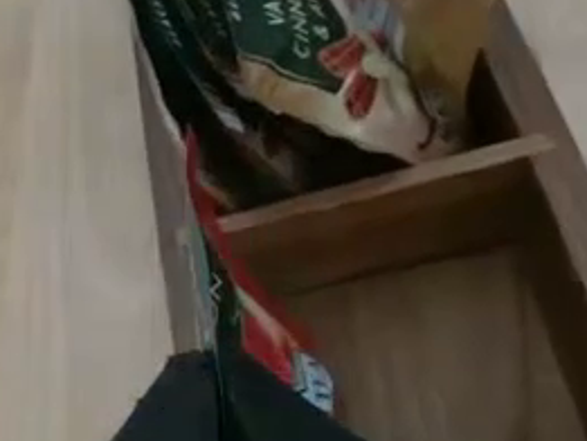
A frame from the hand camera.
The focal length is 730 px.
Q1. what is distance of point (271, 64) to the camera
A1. around 133 mm

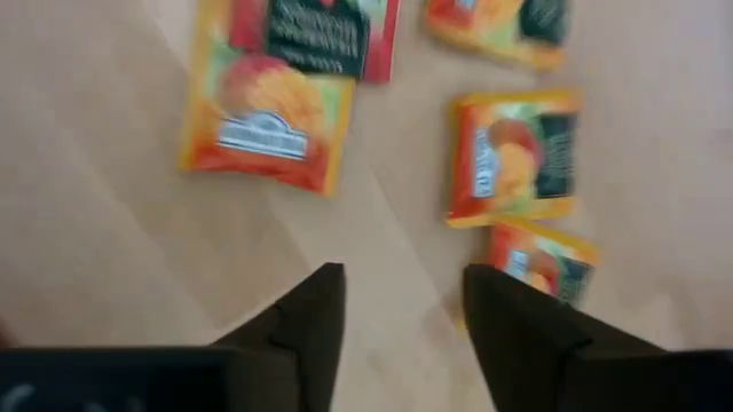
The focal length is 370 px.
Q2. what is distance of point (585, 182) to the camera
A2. around 198 mm

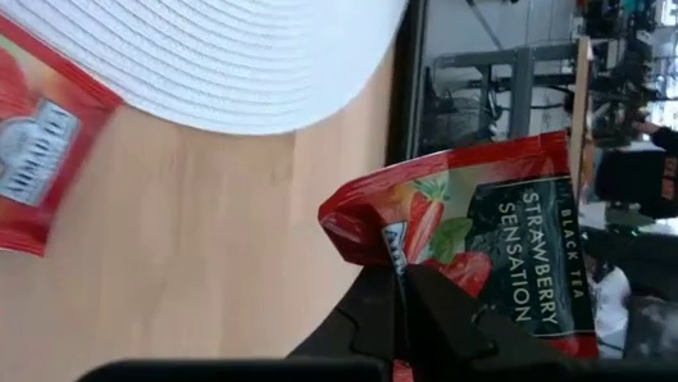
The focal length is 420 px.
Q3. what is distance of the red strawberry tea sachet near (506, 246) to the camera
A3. around 104 mm

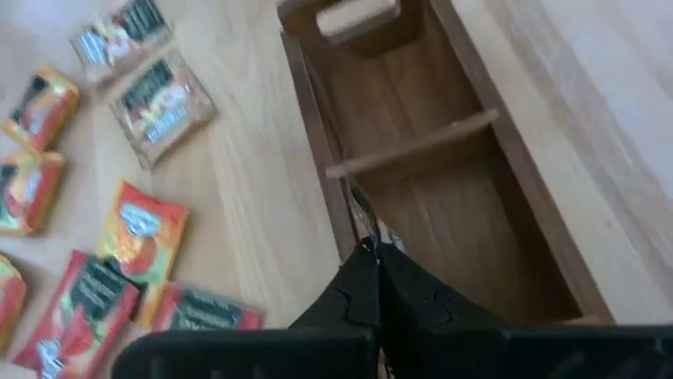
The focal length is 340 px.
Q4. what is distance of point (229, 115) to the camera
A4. around 222 mm

